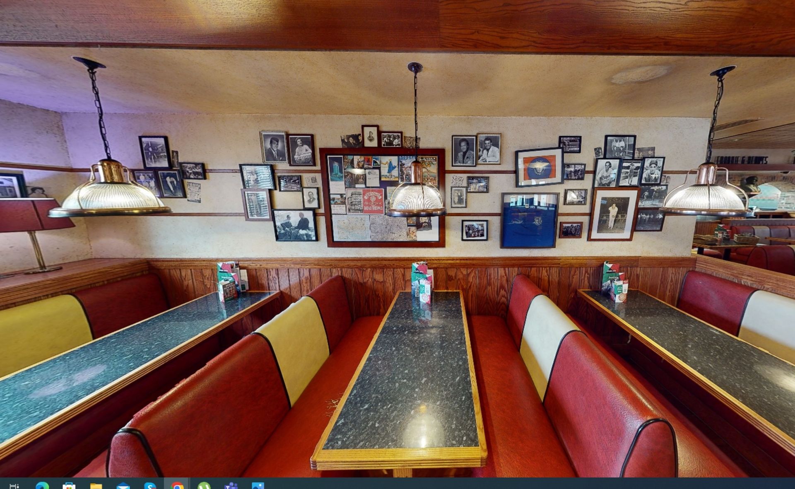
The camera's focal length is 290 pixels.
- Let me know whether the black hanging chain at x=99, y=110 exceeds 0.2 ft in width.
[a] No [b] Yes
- [a]
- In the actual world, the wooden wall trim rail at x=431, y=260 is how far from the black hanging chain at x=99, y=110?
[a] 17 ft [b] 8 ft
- [b]
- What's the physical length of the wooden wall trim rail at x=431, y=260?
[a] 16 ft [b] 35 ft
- [a]
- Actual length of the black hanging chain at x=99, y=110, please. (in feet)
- 2 ft
